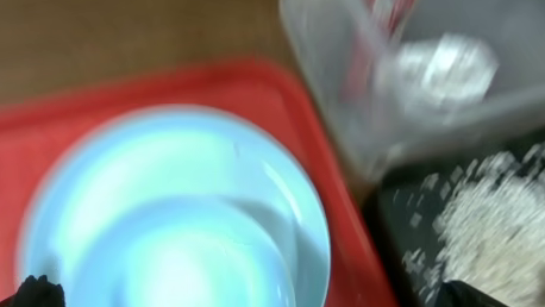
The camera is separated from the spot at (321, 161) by 11.1 inches.
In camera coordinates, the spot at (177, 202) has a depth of 10.0 inches.
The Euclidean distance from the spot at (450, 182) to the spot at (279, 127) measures 5.5 inches.
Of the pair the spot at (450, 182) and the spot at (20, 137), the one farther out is the spot at (450, 182).
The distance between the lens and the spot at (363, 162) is 11.5 inches.
